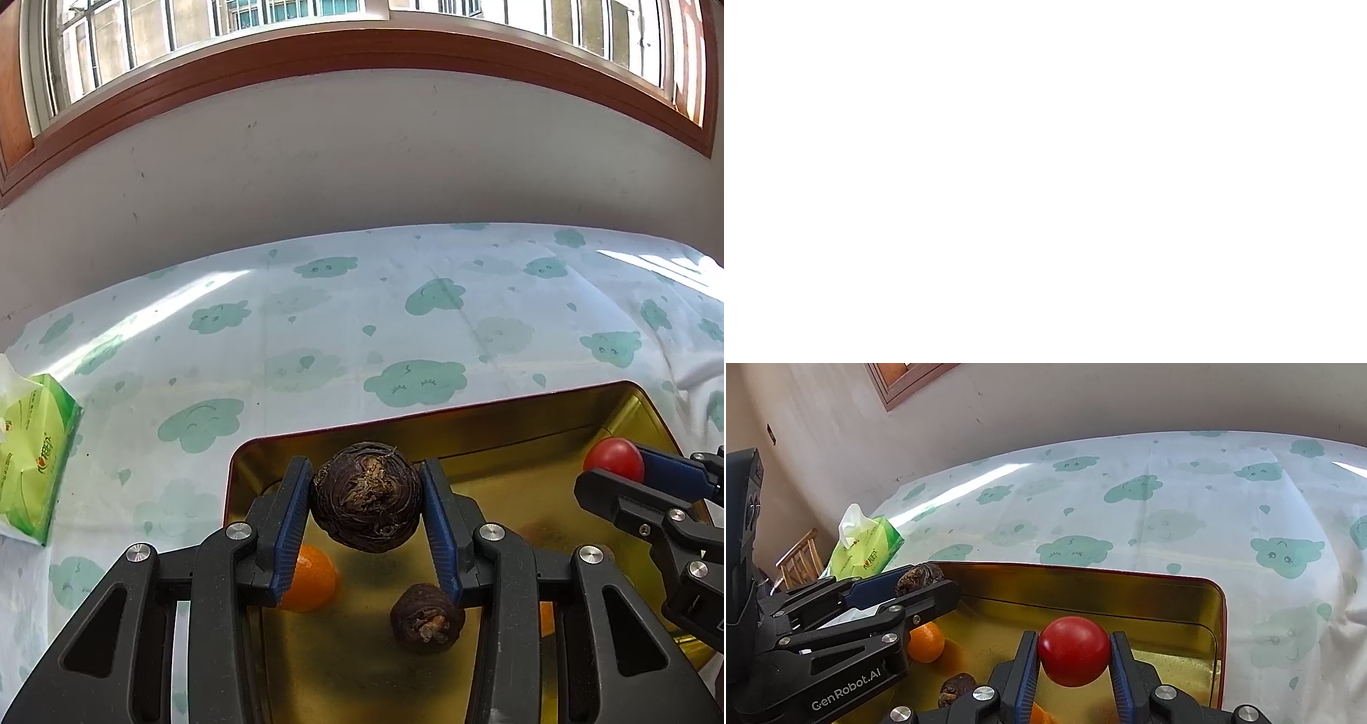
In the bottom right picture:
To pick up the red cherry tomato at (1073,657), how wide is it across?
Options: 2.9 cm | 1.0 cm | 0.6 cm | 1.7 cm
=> 2.9 cm
